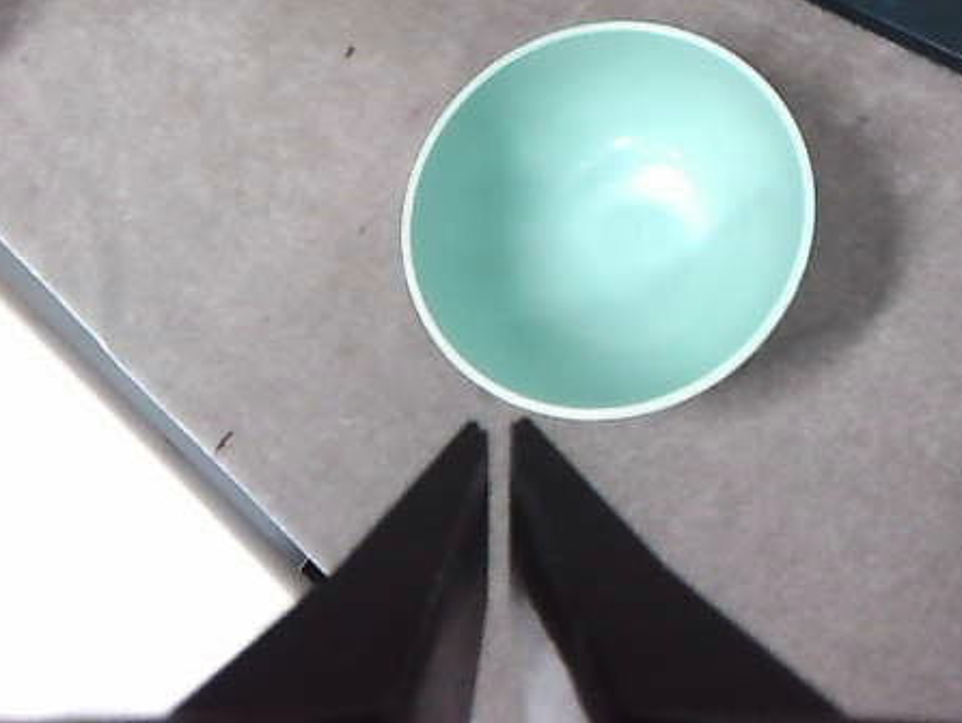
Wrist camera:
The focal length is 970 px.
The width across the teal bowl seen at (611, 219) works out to 122 mm.
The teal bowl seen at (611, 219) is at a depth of 335 mm.
